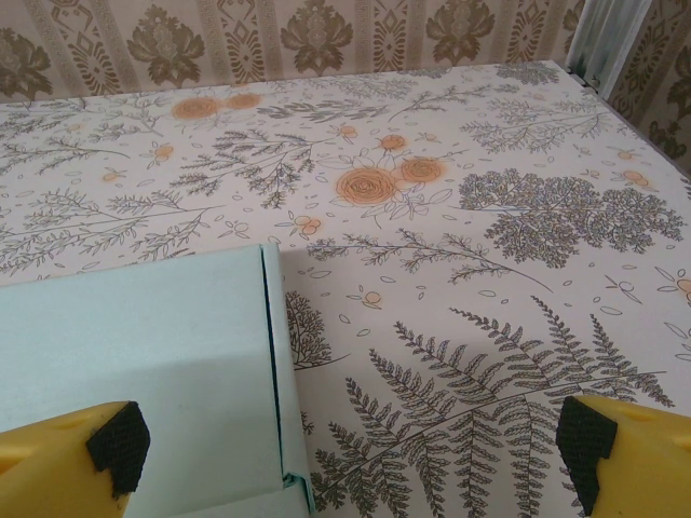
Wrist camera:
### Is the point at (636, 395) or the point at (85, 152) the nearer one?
point at (636, 395)

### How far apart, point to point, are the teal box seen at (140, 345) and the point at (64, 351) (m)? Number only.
0.027

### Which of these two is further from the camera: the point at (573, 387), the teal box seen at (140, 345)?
point at (573, 387)

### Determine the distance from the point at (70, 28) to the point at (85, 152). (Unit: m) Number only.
0.144

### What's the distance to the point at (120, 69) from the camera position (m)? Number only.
0.400

